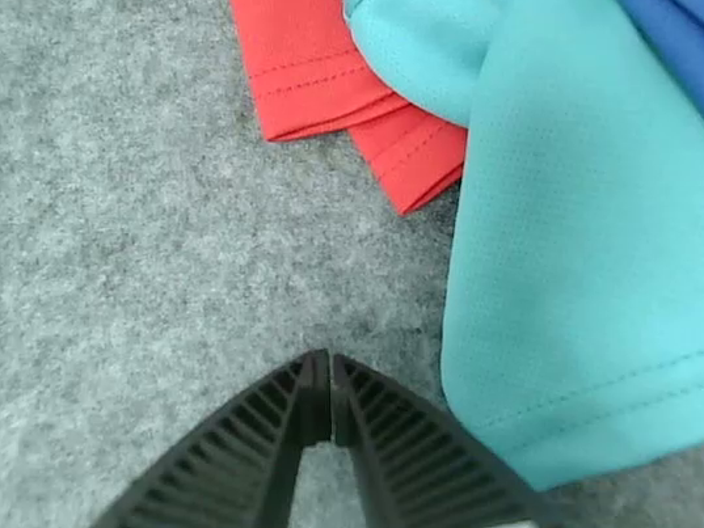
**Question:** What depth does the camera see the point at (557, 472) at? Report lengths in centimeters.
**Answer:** Around 12.0 cm

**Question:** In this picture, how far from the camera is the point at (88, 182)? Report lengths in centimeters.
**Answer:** Around 16.7 cm

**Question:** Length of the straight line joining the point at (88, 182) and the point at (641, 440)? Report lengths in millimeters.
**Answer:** Around 152 mm

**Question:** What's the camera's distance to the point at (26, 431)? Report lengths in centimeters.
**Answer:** Around 14.9 cm

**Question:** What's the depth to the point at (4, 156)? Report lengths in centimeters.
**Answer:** Around 16.9 cm

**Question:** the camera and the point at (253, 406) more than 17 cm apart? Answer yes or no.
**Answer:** No

